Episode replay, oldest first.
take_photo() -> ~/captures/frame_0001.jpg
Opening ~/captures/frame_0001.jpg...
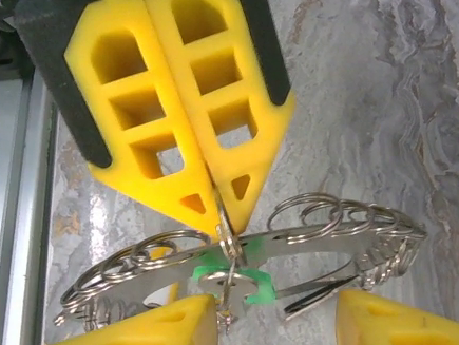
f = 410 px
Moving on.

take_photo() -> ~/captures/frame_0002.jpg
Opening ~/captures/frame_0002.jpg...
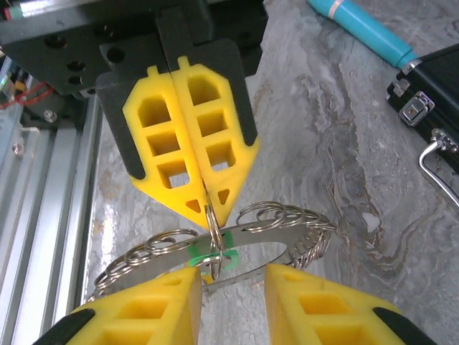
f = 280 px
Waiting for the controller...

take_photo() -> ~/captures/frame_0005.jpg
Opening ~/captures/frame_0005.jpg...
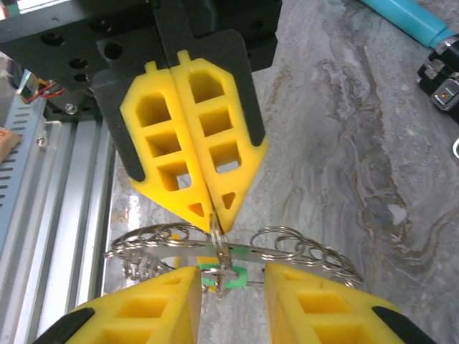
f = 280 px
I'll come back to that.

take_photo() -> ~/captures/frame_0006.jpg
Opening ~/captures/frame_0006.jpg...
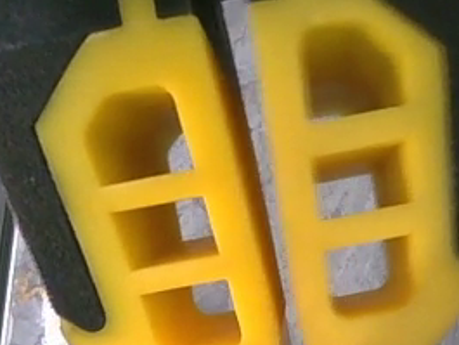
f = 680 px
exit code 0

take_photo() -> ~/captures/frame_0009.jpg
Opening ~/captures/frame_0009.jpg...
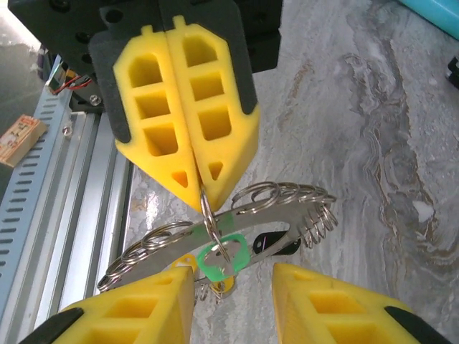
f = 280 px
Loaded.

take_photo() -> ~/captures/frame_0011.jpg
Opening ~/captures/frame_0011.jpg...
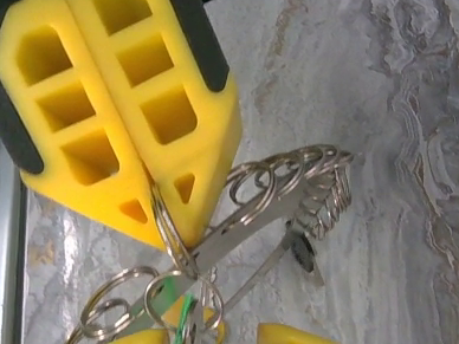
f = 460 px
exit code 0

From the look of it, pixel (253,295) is 27.3 cm from the camera.
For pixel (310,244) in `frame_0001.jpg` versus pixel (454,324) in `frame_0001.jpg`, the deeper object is pixel (310,244) in `frame_0001.jpg`.
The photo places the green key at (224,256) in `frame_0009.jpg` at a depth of 11.5 cm.
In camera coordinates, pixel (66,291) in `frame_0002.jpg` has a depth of 24.9 cm.
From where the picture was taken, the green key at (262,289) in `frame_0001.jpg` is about 12.0 cm away.
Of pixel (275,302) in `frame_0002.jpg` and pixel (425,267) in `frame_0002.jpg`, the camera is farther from pixel (425,267) in `frame_0002.jpg`.
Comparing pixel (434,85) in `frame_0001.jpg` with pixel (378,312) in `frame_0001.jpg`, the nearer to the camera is pixel (378,312) in `frame_0001.jpg`.
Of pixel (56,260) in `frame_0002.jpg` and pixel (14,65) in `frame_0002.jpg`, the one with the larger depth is pixel (14,65) in `frame_0002.jpg`.
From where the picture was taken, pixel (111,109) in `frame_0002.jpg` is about 9.8 cm away.
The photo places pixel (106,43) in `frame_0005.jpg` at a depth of 9.5 cm.
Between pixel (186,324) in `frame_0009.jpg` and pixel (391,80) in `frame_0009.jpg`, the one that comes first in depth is pixel (186,324) in `frame_0009.jpg`.
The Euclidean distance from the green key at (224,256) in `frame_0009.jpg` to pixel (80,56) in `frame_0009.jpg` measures 10.4 cm.
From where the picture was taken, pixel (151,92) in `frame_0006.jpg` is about 7.6 cm away.
